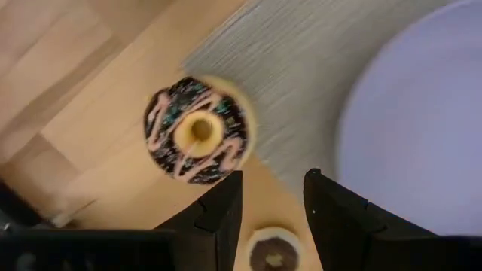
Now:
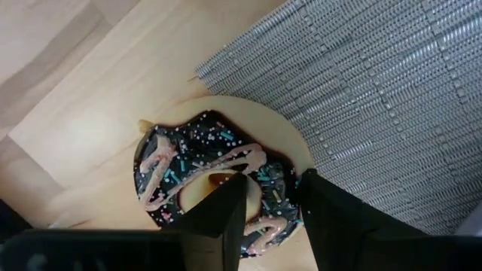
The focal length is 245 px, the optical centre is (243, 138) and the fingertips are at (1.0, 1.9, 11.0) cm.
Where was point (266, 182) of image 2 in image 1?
[224, 112]
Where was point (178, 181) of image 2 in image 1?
[172, 121]
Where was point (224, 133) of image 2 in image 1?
[196, 86]
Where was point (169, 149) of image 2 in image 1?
[166, 100]
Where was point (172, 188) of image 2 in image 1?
[168, 127]
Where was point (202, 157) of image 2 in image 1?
[185, 102]
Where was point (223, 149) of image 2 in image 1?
[196, 95]
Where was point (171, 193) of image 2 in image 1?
[168, 131]
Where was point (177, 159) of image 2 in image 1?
[170, 107]
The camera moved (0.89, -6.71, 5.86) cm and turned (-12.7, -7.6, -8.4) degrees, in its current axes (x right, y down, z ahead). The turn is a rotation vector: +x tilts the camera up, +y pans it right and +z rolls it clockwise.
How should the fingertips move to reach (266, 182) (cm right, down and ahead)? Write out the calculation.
Match in image 1: (224, 112)
Lens distortion: small
Corrected for the turn = (224, 112) rotated by (12.7, 7.6, 8.4) degrees = (265, 55)
Shift in y = 55 - 182 = -127 px
Pixels from centre = 55 - 138 = -83 px
Depth = (focal length · move down - pixels from centre · move ahead) / shift = (245 · (-6.71) - (-83) · 5.86) / (-127) = (-1643.95 - (-486.38)) / (-127) = -1157.57 / (-127) = 9.1 cm
Right of the camera = (x - centre x) · depth / focal length = (266 - 243) · 9.1 / 245 = 0.9 cm
Down from the camera = (y - centre y) · depth / focal length = (182 - 138) · 9.1 / 245 = 1.6 cm
Offset = (right, down, depth) - fingertips = (0.9, 1.6, 9.1) - (1.0, 1.9, 11.0) = (-0.1, -0.3, -1.9) cm
Between the fingers? yes
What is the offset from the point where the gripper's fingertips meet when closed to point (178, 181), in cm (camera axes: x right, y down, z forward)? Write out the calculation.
Match in image 1: (172, 121)
Lens distortion: small
Corrected for the turn = (172, 121) rotated by (12.7, 7.6, 8.4) degrees = (211, 58)
Shift in y = 58 - 181 = -123 px
Pixels from centre = 58 - 138 = -80 px
Depth = (focal length · move down - pixels from centre · move ahead) / shift = (245 · (-6.71) - (-80) · 5.86) / (-123) = (-1643.95 - (-468.8)) / (-123) = -1175.15 / (-123) = 9.6 cm
Right of the camera = (x - centre x) · depth / focal length = (178 - 243) · 9.6 / 245 = -2.5 cm
Down from the camera = (y - centre y) · depth / focal length = (181 - 138) · 9.6 / 245 = 1.7 cm
Offset = (right, down, depth) - fingertips = (-2.5, 1.7, 9.6) - (1.0, 1.9, 11.0) = (-3.5, -0.2, -1.4) cm
Between the fingers? maybe
